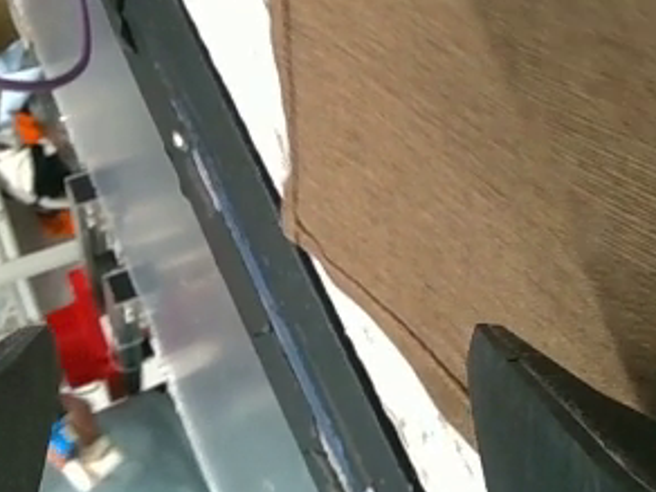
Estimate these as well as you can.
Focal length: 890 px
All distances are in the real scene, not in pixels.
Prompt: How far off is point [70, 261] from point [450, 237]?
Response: ~81.3 inches.

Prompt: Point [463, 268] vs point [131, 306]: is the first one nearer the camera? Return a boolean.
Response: True

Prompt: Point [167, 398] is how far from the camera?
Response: ~43.8 inches.

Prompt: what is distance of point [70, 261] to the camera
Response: ~85.3 inches.

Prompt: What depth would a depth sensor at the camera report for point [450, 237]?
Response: ~8.5 inches.

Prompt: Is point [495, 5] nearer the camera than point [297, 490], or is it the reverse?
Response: Point [495, 5].

